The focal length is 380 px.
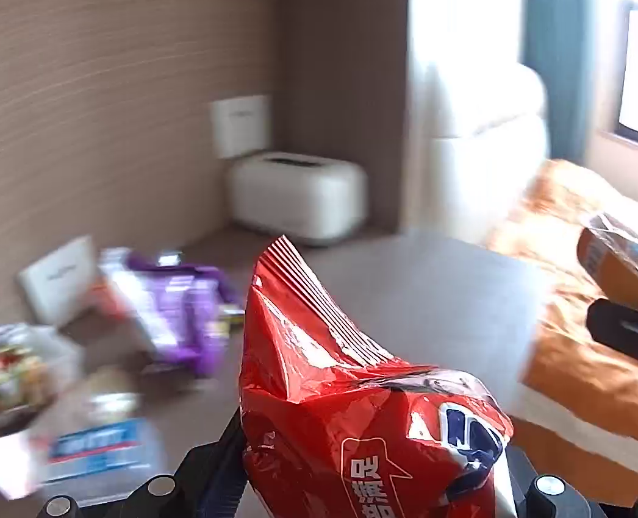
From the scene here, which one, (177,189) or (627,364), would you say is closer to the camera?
(177,189)

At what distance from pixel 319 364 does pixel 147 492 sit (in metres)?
0.054

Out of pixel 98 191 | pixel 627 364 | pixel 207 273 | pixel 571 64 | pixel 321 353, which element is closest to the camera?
pixel 321 353

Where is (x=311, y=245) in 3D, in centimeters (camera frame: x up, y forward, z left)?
(1.7, 48.2, 0.9)

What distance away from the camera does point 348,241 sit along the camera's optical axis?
0.495 metres

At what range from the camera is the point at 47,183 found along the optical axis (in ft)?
1.051

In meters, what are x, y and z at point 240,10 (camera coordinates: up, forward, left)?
(0.356, 0.438, 0.116)

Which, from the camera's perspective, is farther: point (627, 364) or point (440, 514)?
point (627, 364)

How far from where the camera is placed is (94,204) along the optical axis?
0.376 m

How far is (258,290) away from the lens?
0.100 metres

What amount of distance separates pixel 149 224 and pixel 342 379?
16.89 inches

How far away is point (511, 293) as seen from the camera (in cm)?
38.6

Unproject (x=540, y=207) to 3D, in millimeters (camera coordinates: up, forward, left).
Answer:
(238, 1310, -868)

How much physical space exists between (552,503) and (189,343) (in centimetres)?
25.7

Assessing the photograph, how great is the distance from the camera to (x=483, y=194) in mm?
847

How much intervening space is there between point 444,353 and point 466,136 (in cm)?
59.9

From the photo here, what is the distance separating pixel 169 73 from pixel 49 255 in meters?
0.251

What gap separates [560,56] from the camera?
1640mm

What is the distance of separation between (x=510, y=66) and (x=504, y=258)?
105.3 centimetres

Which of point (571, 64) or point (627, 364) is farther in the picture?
point (571, 64)

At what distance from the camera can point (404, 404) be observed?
72 millimetres

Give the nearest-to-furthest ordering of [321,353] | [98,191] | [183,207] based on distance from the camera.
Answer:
[321,353], [98,191], [183,207]

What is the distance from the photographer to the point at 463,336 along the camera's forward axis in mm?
328
